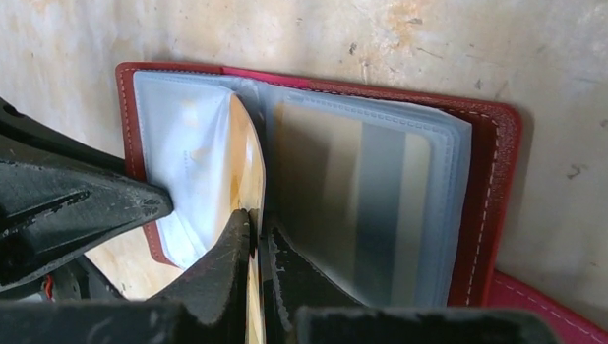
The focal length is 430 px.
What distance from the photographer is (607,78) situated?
0.277ft

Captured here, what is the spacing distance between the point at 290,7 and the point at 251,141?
0.044 metres

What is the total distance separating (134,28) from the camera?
19.1 cm

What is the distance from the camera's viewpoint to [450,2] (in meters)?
0.099

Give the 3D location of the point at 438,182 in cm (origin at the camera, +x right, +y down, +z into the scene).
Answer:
(3.3, 0.2, 10.7)

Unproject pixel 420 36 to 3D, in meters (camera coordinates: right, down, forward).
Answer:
(0.028, -0.033, 0.106)

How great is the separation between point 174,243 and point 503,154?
0.493 feet

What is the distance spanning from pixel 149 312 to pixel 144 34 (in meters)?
0.182

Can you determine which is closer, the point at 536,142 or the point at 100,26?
the point at 536,142

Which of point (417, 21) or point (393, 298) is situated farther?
point (393, 298)

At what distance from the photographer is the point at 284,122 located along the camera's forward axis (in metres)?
0.139

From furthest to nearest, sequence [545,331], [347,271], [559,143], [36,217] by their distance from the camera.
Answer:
[36,217], [347,271], [559,143], [545,331]

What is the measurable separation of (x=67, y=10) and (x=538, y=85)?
249 mm

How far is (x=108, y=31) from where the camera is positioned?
0.209m

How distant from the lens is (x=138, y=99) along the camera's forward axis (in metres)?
0.178

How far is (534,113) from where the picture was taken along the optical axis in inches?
3.71

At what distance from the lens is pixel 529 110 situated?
95 millimetres

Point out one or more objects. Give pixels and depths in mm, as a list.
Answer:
- striped card [366,205]: 124 mm
